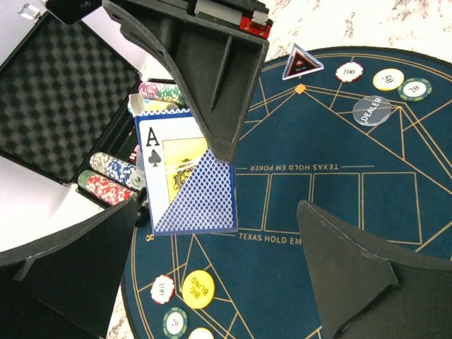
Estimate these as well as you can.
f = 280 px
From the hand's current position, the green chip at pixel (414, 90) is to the right.
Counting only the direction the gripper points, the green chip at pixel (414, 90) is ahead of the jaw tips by 25.4 centimeters.
